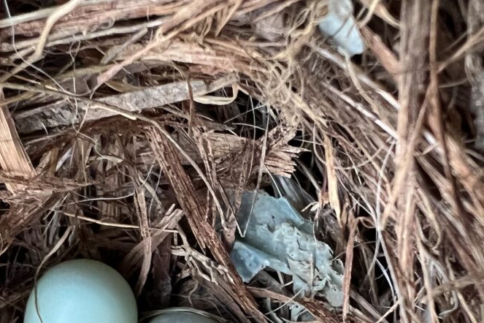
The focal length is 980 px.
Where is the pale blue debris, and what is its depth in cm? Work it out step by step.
Location: (285, 248)
Opposite edges: (240, 209), (342, 296)
Span in the image = √((342 - 240)² + (296 - 209)²) = 134 px
Actual span ≈ 1.7 cm
Distance = focal length · actual span / span in the image = 980 · 1.7 / 134 = 12.4 cm
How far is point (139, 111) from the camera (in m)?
0.11
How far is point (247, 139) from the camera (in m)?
0.12
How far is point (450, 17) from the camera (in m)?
0.10
